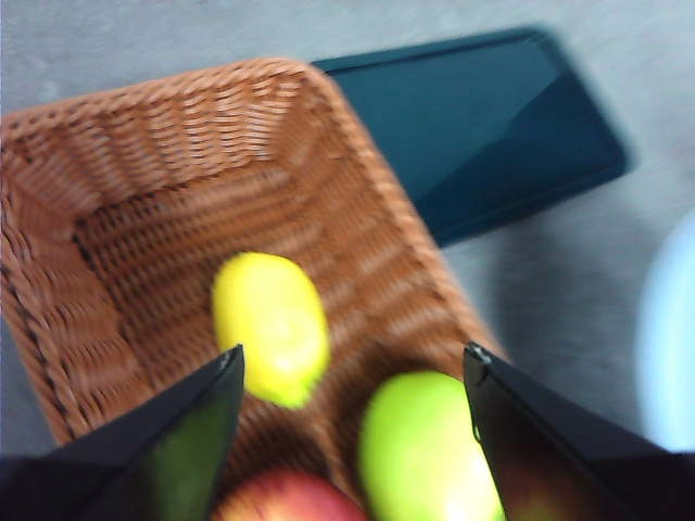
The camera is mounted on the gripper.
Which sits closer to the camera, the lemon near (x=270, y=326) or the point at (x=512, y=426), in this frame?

The point at (x=512, y=426) is nearer.

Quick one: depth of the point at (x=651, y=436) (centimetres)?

Roughly 35.0cm from the viewpoint.

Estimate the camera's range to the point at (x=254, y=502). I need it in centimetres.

Approximately 20.5cm.

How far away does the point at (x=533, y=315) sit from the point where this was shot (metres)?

About 0.359m from the camera.

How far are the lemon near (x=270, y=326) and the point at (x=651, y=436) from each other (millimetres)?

Estimated: 289mm.

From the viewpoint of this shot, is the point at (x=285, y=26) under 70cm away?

yes

